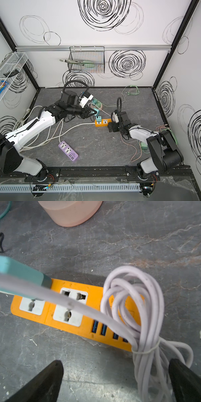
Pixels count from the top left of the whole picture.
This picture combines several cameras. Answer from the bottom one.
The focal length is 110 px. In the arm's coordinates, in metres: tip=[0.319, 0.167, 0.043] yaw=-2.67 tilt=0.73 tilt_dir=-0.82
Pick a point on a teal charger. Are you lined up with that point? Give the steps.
Teal charger: at (15, 270)
Spot straight below the gripper: (121, 355)
Offset right in the picture: about -0.074 m
Offset up in the picture: about 0.070 m
Picture right, in the arm's axes = (cos(yaw), sin(yaw)) = (cos(-2.67), sin(-2.67)) = (-0.891, -0.454)
Picture up, in the arm's axes = (-sin(yaw), cos(yaw)) = (0.454, -0.891)
Move = offset right * picture right + offset up * picture up = -0.074 * (-0.891, -0.454) + 0.070 * (0.454, -0.891) = (0.098, -0.029) m
New position = tip + move = (0.319, 0.167) + (0.098, -0.029) = (0.417, 0.138) m
Distance to move = sqrt(0.098^2 + (-0.029)^2) = 0.102 m
Lined up (within 0.02 m)? 0.102 >= 0.02, so no
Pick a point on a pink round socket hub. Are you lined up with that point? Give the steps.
Pink round socket hub: at (71, 213)
Spot straight below the gripper: (121, 355)
Offset right in the picture: about -0.063 m
Offset up in the picture: about 0.172 m
Picture right, in the arm's axes = (cos(yaw), sin(yaw)) = (cos(-2.67), sin(-2.67)) = (-0.891, -0.454)
Picture up, in the arm's axes = (-sin(yaw), cos(yaw)) = (0.454, -0.891)
Move = offset right * picture right + offset up * picture up = -0.063 * (-0.891, -0.454) + 0.172 * (0.454, -0.891) = (0.134, -0.125) m
New position = tip + move = (0.319, 0.167) + (0.134, -0.125) = (0.453, 0.042) m
Distance to move = sqrt(0.134^2 + (-0.125)^2) = 0.183 m
Lined up (within 0.02 m)? 0.183 >= 0.02, so no
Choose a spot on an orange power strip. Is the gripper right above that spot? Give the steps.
Orange power strip: at (48, 309)
Spot straight below the gripper: (121, 355)
Offset right in the picture: about -0.074 m
Offset up in the picture: about 0.047 m
Picture right, in the arm's axes = (cos(yaw), sin(yaw)) = (cos(-2.67), sin(-2.67)) = (-0.891, -0.454)
Picture up, in the arm's axes = (-sin(yaw), cos(yaw)) = (0.454, -0.891)
Move = offset right * picture right + offset up * picture up = -0.074 * (-0.891, -0.454) + 0.047 * (0.454, -0.891) = (0.087, -0.008) m
New position = tip + move = (0.319, 0.167) + (0.087, -0.008) = (0.406, 0.159) m
Distance to move = sqrt(0.087^2 + (-0.008)^2) = 0.087 m
Lined up (within 0.02 m)? 0.087 >= 0.02, so no
